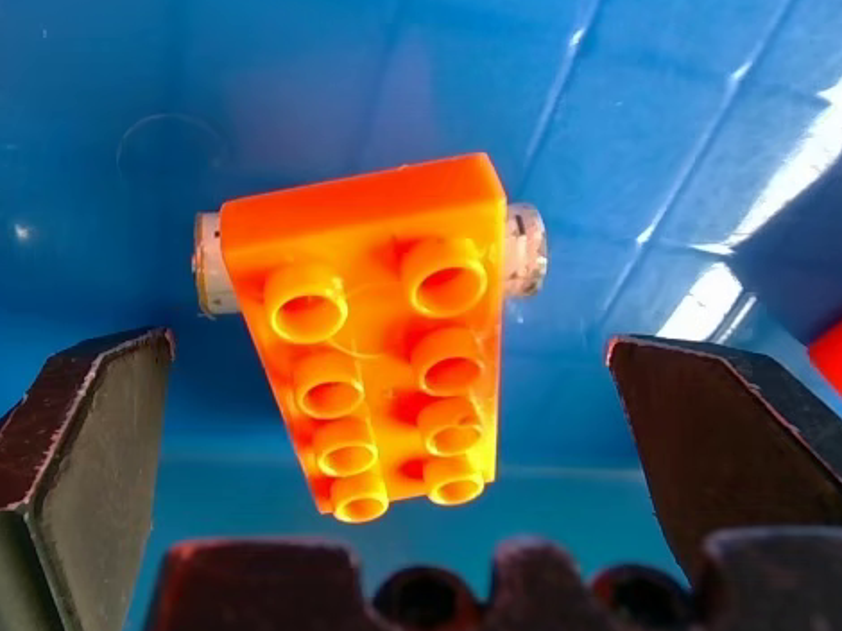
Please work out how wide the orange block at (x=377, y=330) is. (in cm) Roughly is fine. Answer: It's about 3 centimeters across.
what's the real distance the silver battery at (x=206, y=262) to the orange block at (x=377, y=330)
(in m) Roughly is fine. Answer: Roughly 0.02 meters in a straight line.
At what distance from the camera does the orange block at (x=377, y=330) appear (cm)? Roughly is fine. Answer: Its depth is about 9 centimeters.
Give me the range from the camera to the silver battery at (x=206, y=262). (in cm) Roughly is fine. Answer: The depth is 9 centimeters.
